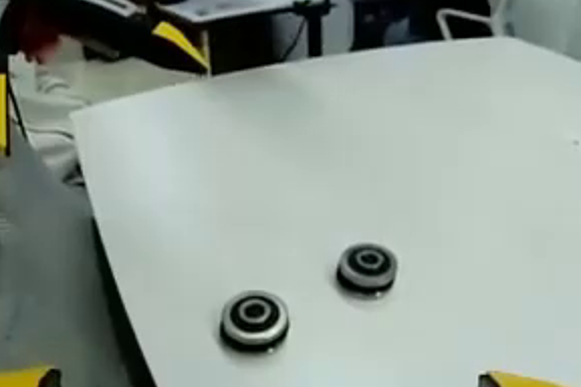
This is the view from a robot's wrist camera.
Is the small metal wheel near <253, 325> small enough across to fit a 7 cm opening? yes
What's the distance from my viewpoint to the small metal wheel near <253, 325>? approximately 246 mm
